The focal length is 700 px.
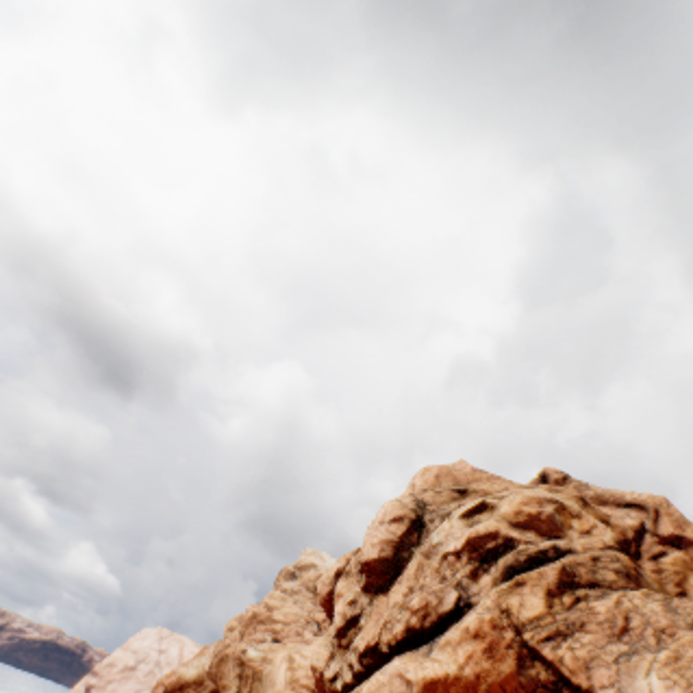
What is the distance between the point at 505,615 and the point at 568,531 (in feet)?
20.5

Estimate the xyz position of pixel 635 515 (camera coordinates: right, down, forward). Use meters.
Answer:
(13.24, 8.30, 32.39)

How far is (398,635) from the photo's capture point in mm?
24450

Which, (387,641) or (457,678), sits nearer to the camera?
(457,678)

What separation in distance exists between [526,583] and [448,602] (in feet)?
9.29

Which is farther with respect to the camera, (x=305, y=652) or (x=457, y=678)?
(x=305, y=652)

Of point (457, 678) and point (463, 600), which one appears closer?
point (457, 678)

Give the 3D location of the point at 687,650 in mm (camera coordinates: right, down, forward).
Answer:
(11452, 10574, 23155)

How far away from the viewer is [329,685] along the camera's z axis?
86.3 ft

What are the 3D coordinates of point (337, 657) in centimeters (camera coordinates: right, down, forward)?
(-37, 1292, 2673)

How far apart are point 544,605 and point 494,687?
3.55m

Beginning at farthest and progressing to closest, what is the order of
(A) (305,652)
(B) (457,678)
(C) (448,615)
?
(A) (305,652) → (C) (448,615) → (B) (457,678)

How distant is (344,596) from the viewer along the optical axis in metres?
27.4

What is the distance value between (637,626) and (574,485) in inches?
444

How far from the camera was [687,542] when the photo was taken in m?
31.5

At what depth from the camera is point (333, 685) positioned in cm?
2608

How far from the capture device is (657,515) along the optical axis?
105 ft

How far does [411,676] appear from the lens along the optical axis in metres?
22.1

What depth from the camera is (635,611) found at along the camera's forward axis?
2412 centimetres

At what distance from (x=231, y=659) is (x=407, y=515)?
1545 centimetres

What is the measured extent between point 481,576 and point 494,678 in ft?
13.3

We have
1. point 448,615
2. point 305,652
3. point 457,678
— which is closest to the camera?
point 457,678

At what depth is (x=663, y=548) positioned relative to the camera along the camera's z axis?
102ft
